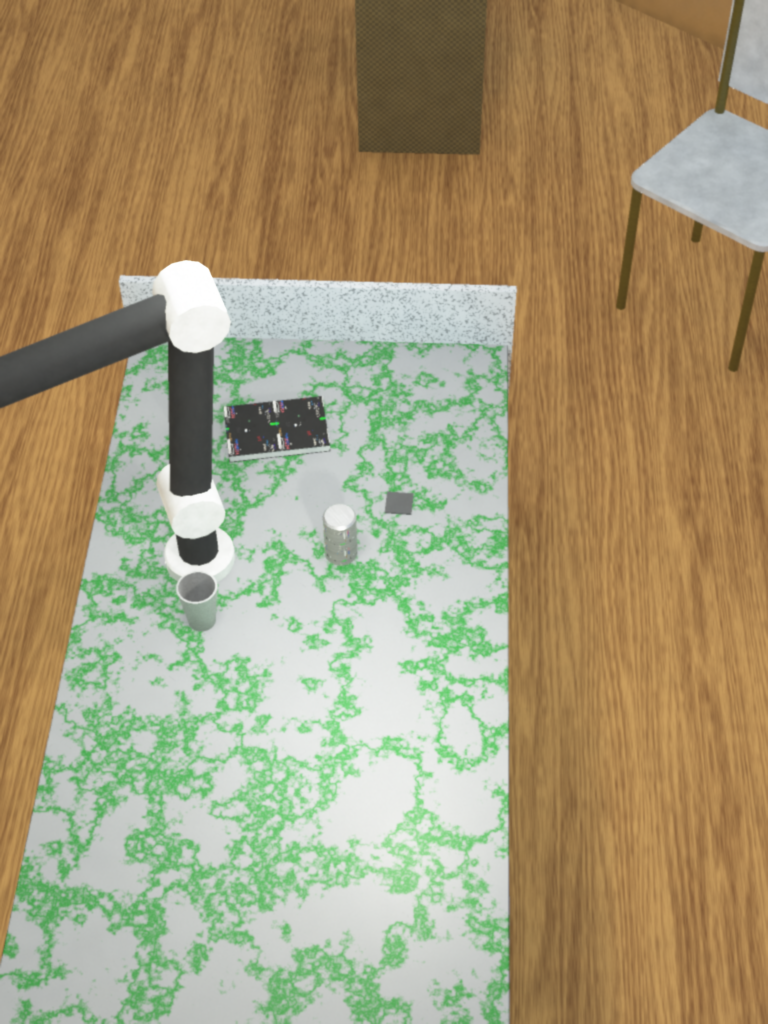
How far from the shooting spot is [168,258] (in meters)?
4.701

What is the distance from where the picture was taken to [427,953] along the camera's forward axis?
267.2cm

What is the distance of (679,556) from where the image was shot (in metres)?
3.976

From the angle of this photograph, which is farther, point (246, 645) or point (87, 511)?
point (87, 511)

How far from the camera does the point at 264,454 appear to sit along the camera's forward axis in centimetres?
337.2

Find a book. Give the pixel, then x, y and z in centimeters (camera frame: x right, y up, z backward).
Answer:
(276, 429), at (-23.0, 17.7, -340.8)

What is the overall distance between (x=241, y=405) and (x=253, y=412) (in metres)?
0.034

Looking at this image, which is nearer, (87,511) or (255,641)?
(255,641)

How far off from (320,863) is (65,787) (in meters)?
0.489

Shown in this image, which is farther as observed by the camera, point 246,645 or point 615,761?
point 615,761

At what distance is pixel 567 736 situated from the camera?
364.6 centimetres

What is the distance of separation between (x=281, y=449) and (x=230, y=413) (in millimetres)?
155

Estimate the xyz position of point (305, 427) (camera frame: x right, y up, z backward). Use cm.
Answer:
(-16.8, 18.1, -341.1)

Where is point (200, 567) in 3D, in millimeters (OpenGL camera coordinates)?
(-363, -110, -3152)

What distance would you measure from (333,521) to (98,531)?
50.7cm

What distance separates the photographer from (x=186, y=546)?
311.2 cm

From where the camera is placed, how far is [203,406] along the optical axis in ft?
9.281

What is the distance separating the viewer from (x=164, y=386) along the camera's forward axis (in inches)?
138.53

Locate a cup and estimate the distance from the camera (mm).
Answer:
(198, 599), 3105 mm
